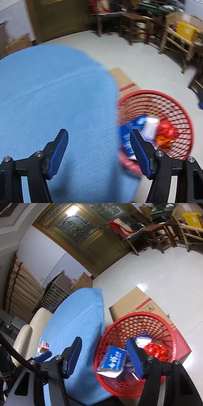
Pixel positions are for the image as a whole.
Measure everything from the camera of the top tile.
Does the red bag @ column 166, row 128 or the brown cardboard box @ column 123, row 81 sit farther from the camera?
brown cardboard box
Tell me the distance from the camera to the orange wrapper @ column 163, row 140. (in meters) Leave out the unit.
0.265
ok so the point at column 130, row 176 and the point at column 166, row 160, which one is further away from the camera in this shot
point at column 130, row 176
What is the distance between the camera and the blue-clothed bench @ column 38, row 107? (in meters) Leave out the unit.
0.242
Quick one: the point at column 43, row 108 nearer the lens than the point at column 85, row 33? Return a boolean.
true
